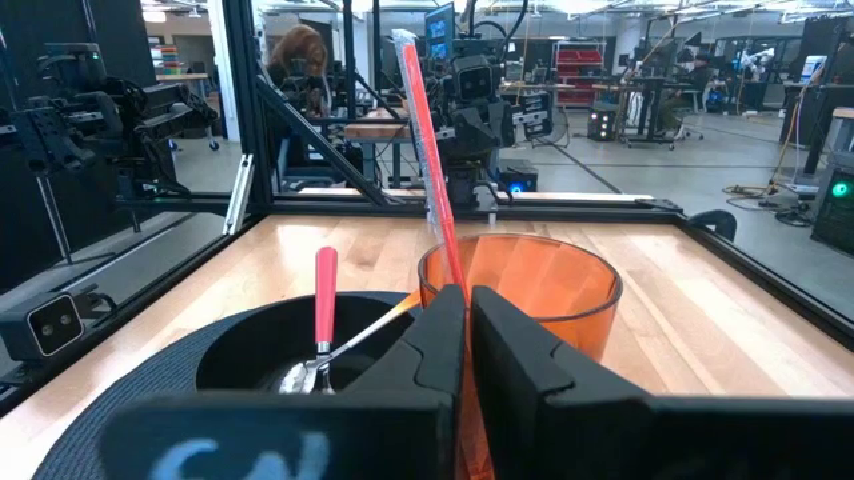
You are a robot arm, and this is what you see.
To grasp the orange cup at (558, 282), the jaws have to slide right.
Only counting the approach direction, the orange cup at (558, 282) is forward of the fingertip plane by 107 millimeters.
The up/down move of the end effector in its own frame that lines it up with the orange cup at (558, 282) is 44 millimeters down.
